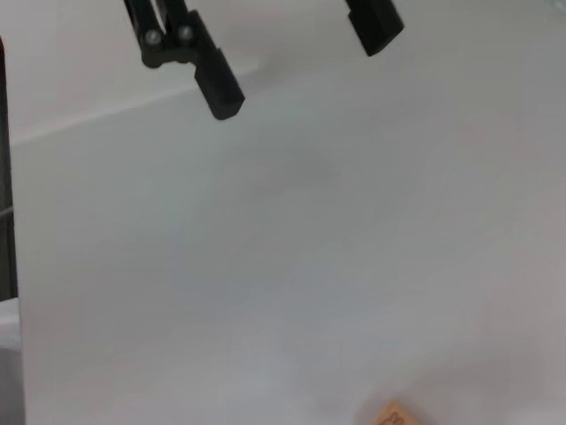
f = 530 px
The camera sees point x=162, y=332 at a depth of 24.1 cm.
